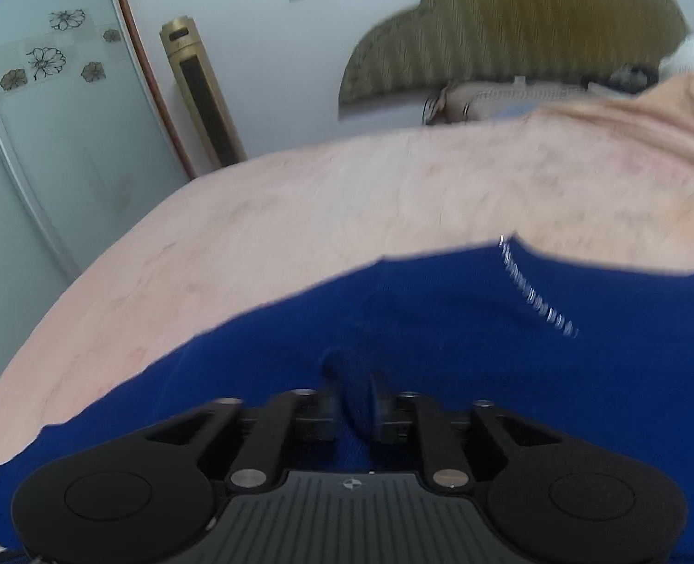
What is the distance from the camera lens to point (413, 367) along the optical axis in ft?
0.517

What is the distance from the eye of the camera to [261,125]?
1.254 m

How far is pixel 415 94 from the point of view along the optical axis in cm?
115.0

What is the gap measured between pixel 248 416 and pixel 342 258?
19.8 cm

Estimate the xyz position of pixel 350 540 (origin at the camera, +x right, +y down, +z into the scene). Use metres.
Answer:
(0.000, 0.038, 0.041)

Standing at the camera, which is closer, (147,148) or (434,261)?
(434,261)

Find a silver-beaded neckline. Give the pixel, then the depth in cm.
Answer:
[535, 298], 17.8 cm

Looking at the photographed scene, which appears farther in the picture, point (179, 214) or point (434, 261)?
point (179, 214)

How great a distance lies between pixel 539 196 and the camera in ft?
0.895

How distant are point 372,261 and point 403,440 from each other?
0.174 meters

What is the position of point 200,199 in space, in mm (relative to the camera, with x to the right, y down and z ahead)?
(-249, -142, 538)

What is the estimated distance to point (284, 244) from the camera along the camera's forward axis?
320mm

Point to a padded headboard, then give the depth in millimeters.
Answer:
(517, 39), 928 millimeters

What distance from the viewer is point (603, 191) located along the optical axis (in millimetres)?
252

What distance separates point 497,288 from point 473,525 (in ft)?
0.562

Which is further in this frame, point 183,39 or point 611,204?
point 183,39

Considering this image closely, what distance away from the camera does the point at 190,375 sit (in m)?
0.180

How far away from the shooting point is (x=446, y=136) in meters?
0.462

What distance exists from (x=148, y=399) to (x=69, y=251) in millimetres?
888
